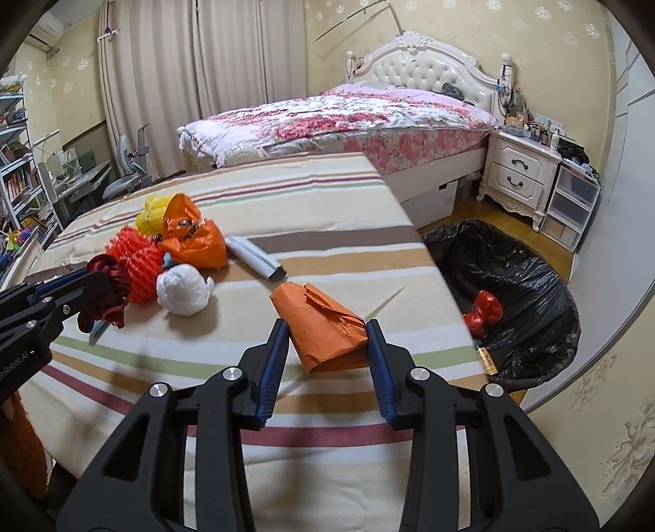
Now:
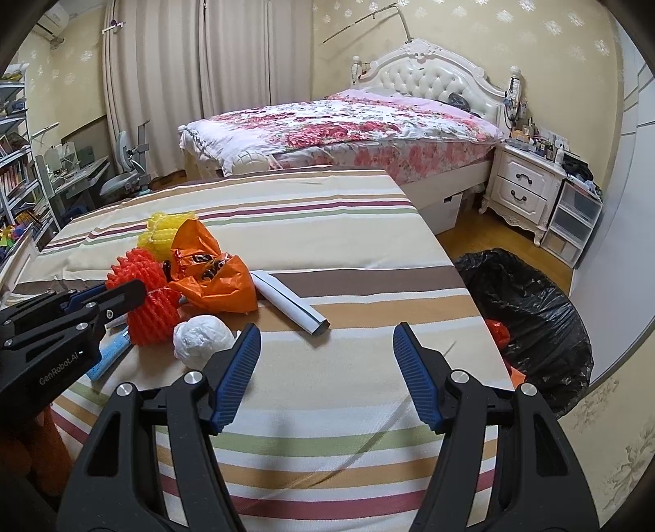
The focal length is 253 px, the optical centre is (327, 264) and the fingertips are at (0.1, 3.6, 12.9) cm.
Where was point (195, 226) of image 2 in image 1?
[182, 199]
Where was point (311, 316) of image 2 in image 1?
[270, 265]
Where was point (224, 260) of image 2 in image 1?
[200, 224]
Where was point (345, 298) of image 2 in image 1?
[305, 253]
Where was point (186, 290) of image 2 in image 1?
[168, 247]
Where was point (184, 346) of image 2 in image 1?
[163, 287]
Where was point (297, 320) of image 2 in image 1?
[258, 270]
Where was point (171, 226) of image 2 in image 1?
[164, 205]
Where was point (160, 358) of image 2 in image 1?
[149, 309]
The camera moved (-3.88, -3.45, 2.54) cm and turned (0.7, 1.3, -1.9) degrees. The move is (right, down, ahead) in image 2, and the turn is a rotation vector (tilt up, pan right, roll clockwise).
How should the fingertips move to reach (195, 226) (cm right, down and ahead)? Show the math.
Match in image 1: (182, 199)
Lens distortion: too large to triangulate
Depth by eye ≈ 18.9 cm
Right of the camera ≈ -11.1 cm
Down from the camera ≈ -3.2 cm
From the fingertips = (right, down, depth) - fingertips = (-11.1, -3.2, 18.9) - (0.1, 3.6, 12.9) = (-11.2, -6.8, 6.0) cm
Is that point where the fingertips would close? no
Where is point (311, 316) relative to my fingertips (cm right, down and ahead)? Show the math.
Match in image 1: (270, 265)
Lens distortion: small
Corrected for the turn = (270, 265) rotated by (-0.7, -1.3, 1.9) degrees = (264, 266)
Parallax in y = 266 - 316 = -50 px
Pixels from centre = 266 - 264 = 2 px
Depth = (focal length · move down - pixels from centre · move ahead) / parallax = (253 · (-3.45) - 2 · 2.54) / (-50) = (-872.85 - 5.08) / (-50) = -877.93 / (-50) = 17.6 cm
Right of the camera = (x - centre x) · depth / focal length = (311 - 327) · 17.6 / 253 = -1.1 cm
Down from the camera = (y - centre y) · depth / focal length = (316 - 264) · 17.6 / 253 = 3.6 cm
From the fingertips = (right, down, depth) - fingertips = (-1.1, 3.6, 17.6) - (0.1, 3.6, 12.9) = (-1.2, 0.0, 4.7) cm
Is that point where the fingertips would close? no
